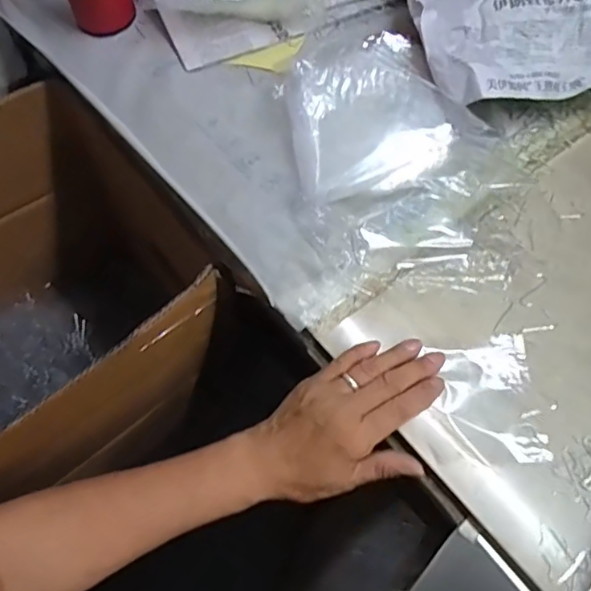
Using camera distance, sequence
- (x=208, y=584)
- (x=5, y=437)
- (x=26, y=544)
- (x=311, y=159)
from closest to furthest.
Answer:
(x=26, y=544) < (x=5, y=437) < (x=311, y=159) < (x=208, y=584)

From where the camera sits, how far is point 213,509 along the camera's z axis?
0.401 metres

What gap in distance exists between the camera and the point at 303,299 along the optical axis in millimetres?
452

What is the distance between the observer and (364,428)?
388 mm

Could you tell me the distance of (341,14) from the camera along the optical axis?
2.014ft

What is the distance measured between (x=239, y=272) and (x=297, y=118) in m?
0.158

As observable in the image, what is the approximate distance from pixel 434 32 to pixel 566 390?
0.336 m

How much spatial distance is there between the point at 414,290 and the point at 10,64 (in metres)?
0.584

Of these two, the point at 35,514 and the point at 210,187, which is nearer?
the point at 35,514

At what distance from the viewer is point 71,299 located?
32.00 inches

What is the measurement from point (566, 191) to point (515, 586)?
33.7cm

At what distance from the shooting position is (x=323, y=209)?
486 mm

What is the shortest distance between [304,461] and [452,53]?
0.383m

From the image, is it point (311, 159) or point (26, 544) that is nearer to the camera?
point (26, 544)

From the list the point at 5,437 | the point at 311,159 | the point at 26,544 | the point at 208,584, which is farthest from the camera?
the point at 208,584

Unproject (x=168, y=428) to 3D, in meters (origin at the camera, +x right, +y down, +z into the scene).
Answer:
(-0.155, 0.162, 0.668)

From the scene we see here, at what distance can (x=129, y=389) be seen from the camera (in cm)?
49.1

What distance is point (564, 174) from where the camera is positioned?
1.702 ft

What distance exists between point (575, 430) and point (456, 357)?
9.6 cm

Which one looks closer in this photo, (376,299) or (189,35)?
(376,299)

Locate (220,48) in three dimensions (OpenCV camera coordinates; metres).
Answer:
(-0.080, -0.261, 0.586)

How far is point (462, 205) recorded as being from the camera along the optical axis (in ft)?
1.633

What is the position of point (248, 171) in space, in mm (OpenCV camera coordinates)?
(-43, -114, 509)
